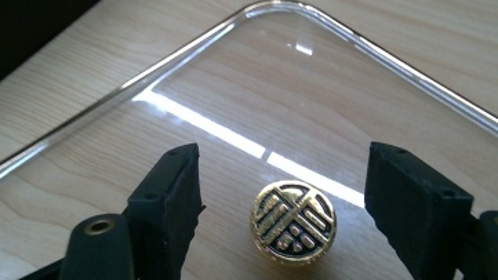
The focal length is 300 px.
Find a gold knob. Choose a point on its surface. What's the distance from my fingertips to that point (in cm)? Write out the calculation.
Where the fingertips would meet: at (281, 159), depth: about 11.2 cm
Gold knob: at (293, 224), depth: about 11.4 cm
Forward = object depth - fingertip depth = 11.4 - 11.2 = 0.2 cm
Right of the fingertips: about 0.5 cm
Down from the fingertips: about 2.5 cm
Total distance = sqrt(forward^2 + right^2 + down^2) = sqrt(0.2^2 + 0.5^2 + 2.5^2) = 2.6 cm
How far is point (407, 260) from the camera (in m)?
0.08
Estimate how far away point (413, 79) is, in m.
0.19
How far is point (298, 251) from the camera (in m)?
0.11
